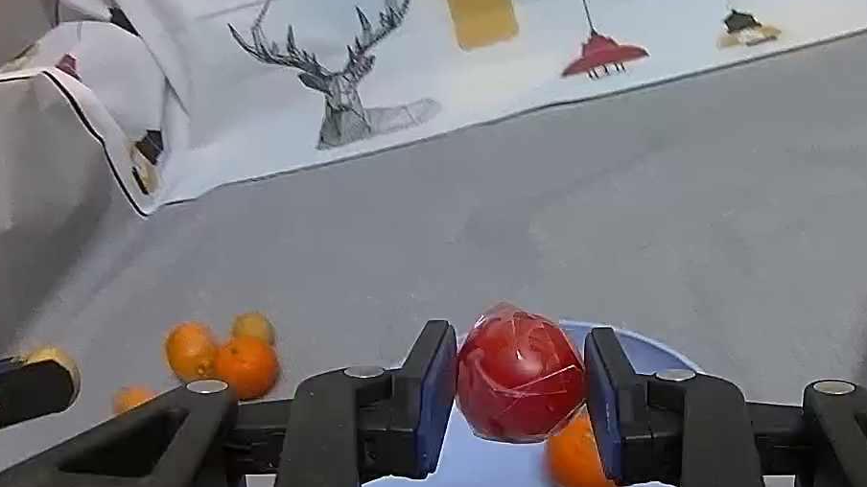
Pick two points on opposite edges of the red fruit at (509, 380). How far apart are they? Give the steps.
Physical size ~ 2.5 cm
Opposite edges: (464, 415), (565, 337)
Apparent size = sqrt((565 - 464)**2 + (415 - 337)**2) = 128 px
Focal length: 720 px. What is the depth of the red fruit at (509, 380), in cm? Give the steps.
Distance from the camera = focal length * physical size / apparent size = 720 * 2.5 / 128 = 14.1 cm
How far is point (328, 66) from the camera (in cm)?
70.4
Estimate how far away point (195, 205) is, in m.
0.608
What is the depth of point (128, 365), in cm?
43.0
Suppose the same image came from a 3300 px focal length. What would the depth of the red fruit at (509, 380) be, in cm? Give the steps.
Distance from the camera = focal length * physical size / apparent size = 3300 * 2.5 / 128 = 64.5 cm
